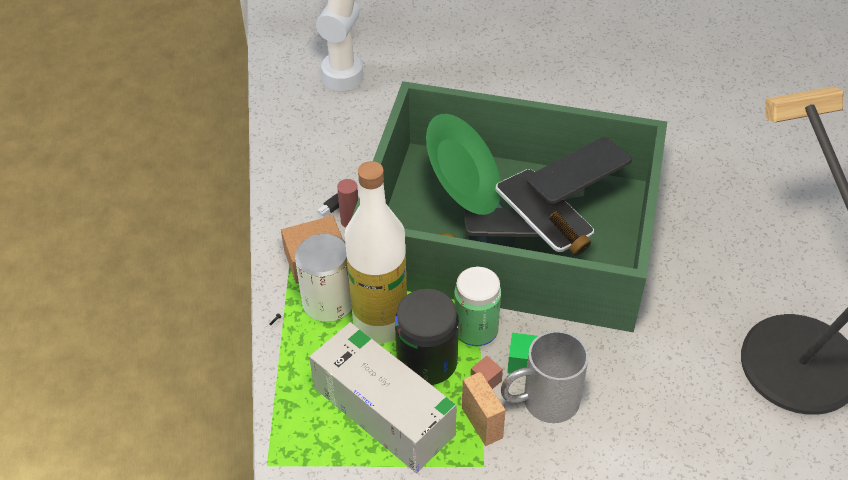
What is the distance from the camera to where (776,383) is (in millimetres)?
1433

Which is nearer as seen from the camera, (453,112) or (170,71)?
(453,112)

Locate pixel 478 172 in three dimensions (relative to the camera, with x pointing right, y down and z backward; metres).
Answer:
(0.080, -0.099, -1.612)

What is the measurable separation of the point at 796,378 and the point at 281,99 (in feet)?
3.013

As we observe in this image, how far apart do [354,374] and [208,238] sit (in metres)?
1.387

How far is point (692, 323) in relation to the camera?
1519 mm

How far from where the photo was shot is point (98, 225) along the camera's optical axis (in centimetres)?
271.4

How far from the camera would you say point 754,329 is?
148.9 cm

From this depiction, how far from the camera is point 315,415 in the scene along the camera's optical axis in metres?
1.429

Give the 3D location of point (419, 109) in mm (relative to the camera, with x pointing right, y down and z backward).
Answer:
(-7, -201, -1687)

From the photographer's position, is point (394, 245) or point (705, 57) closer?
point (394, 245)

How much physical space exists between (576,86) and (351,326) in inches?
25.68

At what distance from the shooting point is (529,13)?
6.438 feet

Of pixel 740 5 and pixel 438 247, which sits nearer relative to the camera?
pixel 438 247

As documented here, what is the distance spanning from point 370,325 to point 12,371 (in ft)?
4.240

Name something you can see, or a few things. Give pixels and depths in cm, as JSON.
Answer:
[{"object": "plug", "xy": [329, 205], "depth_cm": 165.2}]

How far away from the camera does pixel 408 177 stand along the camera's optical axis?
66.89 inches

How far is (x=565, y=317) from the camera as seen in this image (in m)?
1.520
